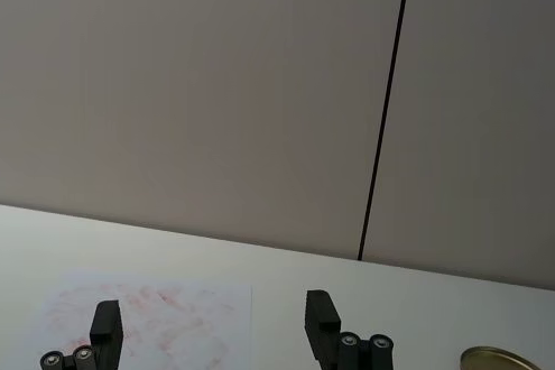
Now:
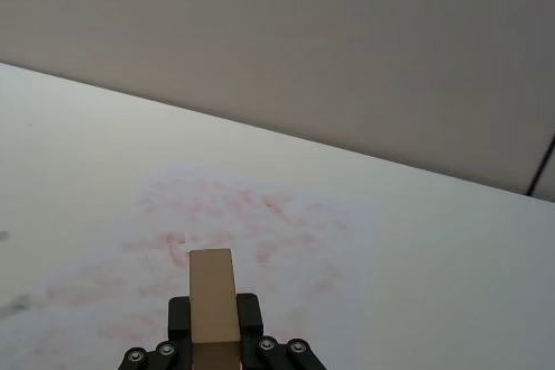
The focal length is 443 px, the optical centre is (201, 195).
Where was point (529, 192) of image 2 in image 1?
[359, 257]
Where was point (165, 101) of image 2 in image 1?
[59, 211]
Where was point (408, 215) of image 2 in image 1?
[275, 290]
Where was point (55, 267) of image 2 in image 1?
out of view
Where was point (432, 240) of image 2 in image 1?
[294, 308]
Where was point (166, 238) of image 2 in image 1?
[79, 342]
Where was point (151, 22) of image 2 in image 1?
[42, 145]
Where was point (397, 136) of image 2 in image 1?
[259, 224]
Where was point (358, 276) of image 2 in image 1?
[241, 347]
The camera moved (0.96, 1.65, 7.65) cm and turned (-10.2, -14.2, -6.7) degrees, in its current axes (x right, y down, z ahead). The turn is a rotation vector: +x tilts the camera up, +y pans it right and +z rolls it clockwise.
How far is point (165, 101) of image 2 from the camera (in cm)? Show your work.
Same point in image 1: (59, 211)
Lens distortion: small
Corrected for the turn = (59, 211) rotated by (10.2, 14.2, 6.7) degrees = (176, 123)
Parallax in y = 123 - 101 = 22 px
Pixels from centre = 123 - 195 = -72 px
Depth = (focal length × move down - pixels from centre × move ahead) / parallax = (443 × 1.65 - (-72) × 7.65) / 22 = (730.95 - (-550.8)) / 22 = 1281.75 / 22 = 58.3 cm
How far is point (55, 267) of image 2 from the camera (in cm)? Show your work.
Same point in image 1: out of view, so can't triangulate
Depth by eye ≈ 31.5 cm
